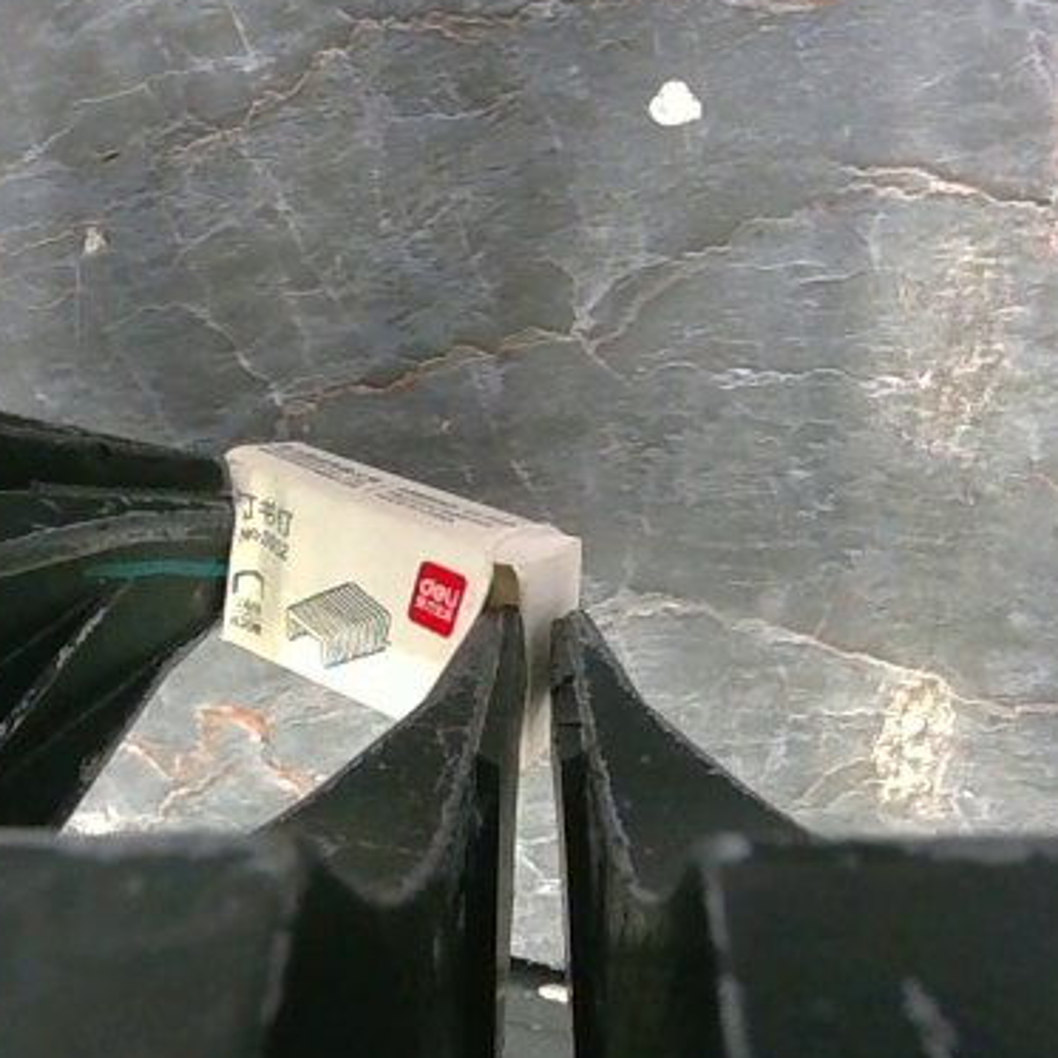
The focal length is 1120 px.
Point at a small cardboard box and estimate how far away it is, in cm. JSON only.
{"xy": [364, 574], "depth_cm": 15.6}
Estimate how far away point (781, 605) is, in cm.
17.7
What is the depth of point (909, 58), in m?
0.152
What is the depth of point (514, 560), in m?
0.146
